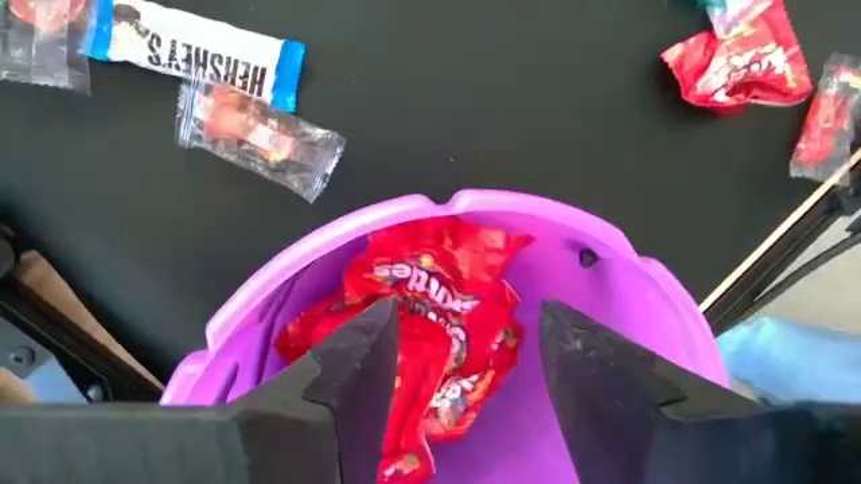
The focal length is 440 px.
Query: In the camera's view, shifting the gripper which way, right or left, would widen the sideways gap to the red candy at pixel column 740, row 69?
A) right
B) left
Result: B)
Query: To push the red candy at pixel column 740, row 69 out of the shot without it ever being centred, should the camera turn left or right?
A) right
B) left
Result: B)
